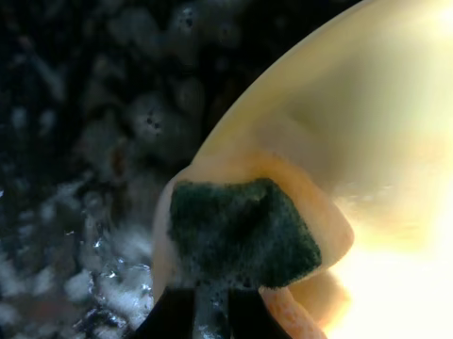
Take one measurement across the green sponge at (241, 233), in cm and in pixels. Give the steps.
Actual span ≈ 3.8 cm
Edges: (170, 236), (308, 231)
Span in the image = √((308 - 170)² + (236 - 231)²) = 138 px
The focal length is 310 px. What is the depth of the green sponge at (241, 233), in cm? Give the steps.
Depth = focal length × actual span / span in the image = 310 × 3.8 / 138 = 8.5 cm
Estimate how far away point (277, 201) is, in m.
0.082
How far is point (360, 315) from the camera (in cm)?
10.6
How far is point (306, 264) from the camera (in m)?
0.085
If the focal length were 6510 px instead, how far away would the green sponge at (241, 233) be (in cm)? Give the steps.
Depth = focal length × actual span / span in the image = 6510 × 3.8 / 138 = 179.3 cm
